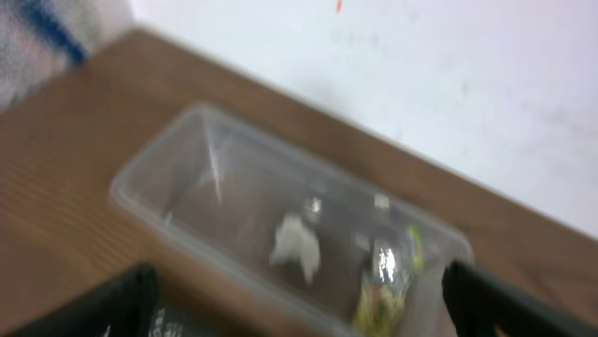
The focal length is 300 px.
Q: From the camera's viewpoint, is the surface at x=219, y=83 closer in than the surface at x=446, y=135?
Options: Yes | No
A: No
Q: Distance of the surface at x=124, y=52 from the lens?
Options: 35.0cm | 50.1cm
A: 50.1cm
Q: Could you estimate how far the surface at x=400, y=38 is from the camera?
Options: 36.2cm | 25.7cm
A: 36.2cm
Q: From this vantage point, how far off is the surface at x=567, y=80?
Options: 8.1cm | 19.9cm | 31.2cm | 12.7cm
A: 31.2cm
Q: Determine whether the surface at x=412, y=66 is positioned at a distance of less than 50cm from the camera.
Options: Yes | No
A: Yes
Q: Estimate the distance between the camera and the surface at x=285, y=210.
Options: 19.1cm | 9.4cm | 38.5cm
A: 38.5cm
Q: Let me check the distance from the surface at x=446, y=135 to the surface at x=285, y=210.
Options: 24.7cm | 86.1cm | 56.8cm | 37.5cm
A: 24.7cm
